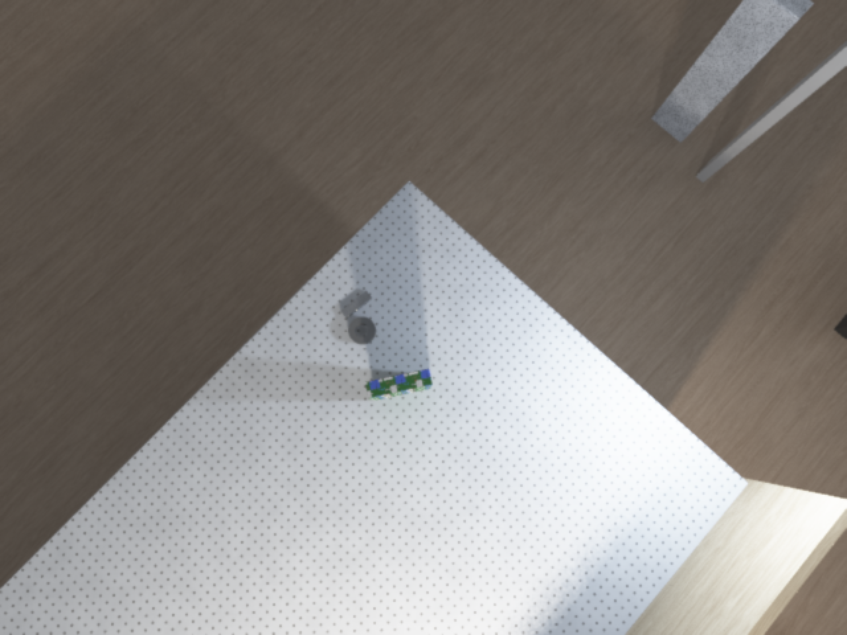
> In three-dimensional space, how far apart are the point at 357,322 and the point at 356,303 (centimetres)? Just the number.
4.6
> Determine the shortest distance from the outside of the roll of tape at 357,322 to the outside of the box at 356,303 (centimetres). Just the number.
1.5
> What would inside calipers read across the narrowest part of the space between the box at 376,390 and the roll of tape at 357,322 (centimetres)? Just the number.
9.9
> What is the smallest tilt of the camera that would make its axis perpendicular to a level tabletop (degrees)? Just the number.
10
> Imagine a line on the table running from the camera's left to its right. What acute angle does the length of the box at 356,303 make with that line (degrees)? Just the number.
39
